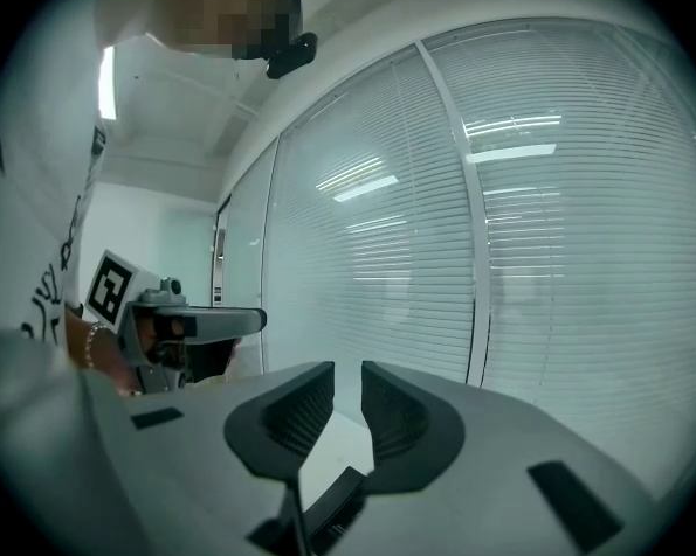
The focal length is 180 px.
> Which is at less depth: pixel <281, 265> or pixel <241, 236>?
Pixel <281, 265>.
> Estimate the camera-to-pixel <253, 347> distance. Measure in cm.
103.3 cm.
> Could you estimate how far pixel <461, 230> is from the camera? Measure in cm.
39.8 cm.
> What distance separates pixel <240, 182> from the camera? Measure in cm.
167.4 cm.
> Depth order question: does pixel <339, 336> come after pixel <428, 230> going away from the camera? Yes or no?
Yes.
